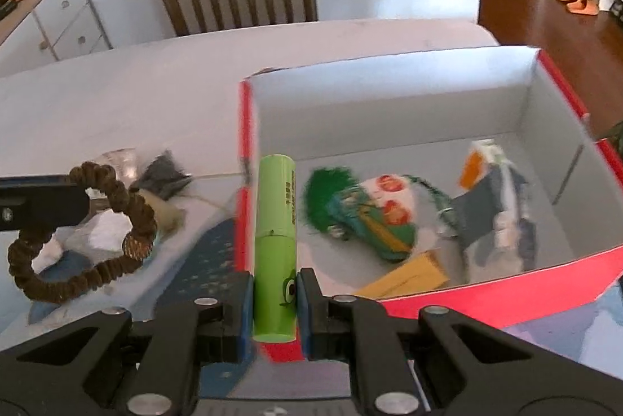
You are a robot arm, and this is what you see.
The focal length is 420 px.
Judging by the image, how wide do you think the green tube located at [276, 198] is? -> Around 1.5 centimeters.
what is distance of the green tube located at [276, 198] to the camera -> Around 16.7 centimeters.
